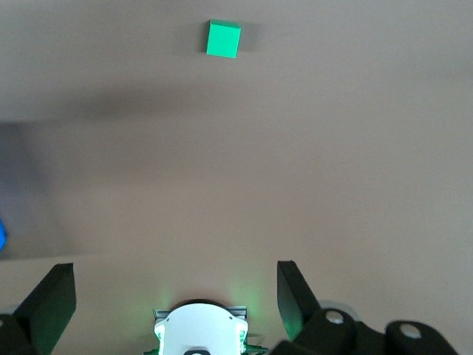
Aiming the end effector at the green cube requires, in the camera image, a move up.
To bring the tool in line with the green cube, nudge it right.
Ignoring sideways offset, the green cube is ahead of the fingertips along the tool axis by 0.25 meters.
